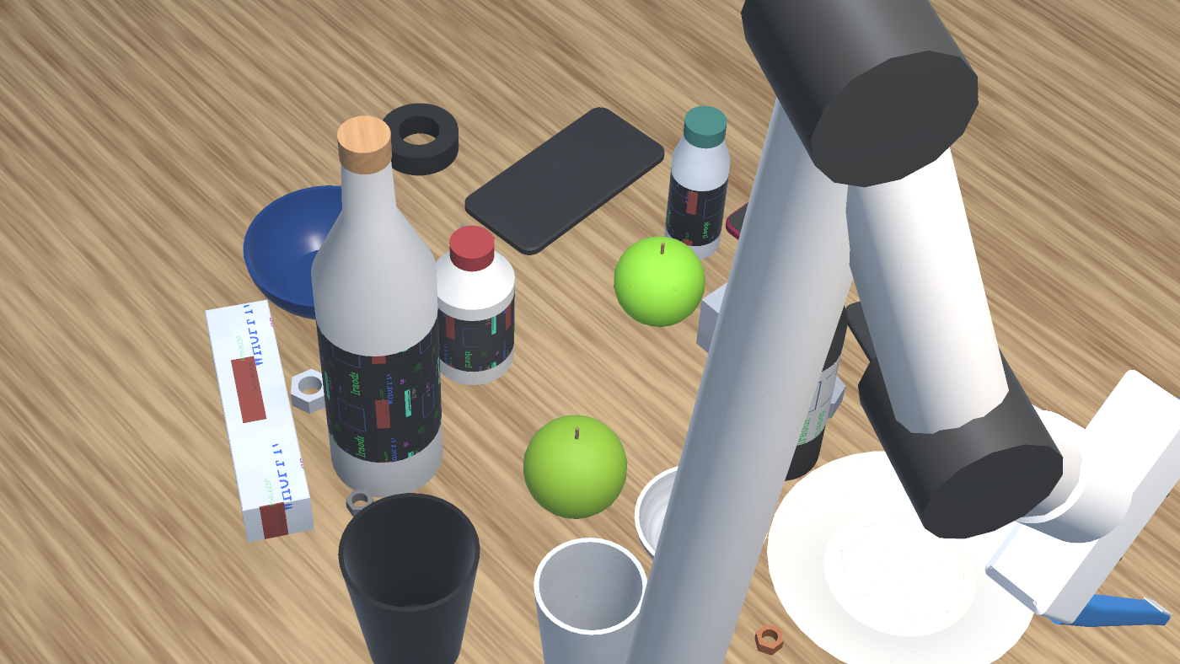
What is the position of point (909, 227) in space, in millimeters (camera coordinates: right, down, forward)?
(101, -33, 602)

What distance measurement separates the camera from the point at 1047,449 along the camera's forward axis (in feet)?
2.17

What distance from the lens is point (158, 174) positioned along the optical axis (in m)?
1.47

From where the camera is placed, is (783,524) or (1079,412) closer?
(783,524)

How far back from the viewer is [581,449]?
1.23 meters

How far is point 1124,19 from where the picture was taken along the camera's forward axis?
162.5 cm

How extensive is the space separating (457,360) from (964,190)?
43.6 centimetres

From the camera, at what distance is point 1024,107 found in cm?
155.0

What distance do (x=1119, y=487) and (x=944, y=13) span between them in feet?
3.03

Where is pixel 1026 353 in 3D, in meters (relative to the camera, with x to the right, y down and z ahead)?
(0.316, 0.016, 1.382)

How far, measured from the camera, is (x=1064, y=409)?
135.0 cm

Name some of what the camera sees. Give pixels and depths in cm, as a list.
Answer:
- bottle [474, 308]: 128.2 cm

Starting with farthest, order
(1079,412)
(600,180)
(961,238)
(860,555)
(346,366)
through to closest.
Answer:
(600,180), (1079,412), (860,555), (346,366), (961,238)

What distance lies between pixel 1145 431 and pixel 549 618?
1.384ft

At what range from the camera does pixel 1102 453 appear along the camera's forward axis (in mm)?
753

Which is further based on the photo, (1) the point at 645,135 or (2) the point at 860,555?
(1) the point at 645,135

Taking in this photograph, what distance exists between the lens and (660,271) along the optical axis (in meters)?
1.34

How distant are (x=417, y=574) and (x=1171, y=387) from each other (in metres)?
0.56
